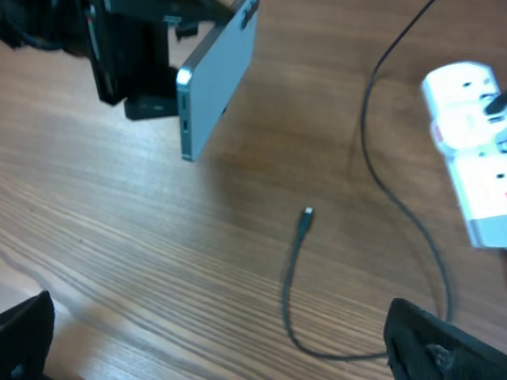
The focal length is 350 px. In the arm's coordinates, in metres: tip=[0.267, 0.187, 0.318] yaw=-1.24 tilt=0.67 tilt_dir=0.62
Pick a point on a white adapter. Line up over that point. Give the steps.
White adapter: at (474, 136)
Going straight down, the gripper lands at: (282, 273)
Offset right in the image ≈ 0.197 m
Offset up in the image ≈ 0.136 m
Image right, in the arm's axes = (cos(yaw), sin(yaw)) = (cos(-1.24), sin(-1.24)) = (0.325, -0.946)
Image up, in the arm's axes = (-sin(yaw), cos(yaw)) = (0.946, 0.325)
Move = offset right × image right + offset up × image up = 0.197 × (0.325, -0.946) + 0.136 × (0.946, 0.325) = (0.193, -0.142) m
Goal = tip + move = (0.267, 0.187) + (0.193, -0.142) = (0.460, 0.045) m
Length of the move = √(0.193² + (-0.142)²) = 0.240 m
Already lined up (within 0.02 m)? 0.240 ≥ 0.02, so no
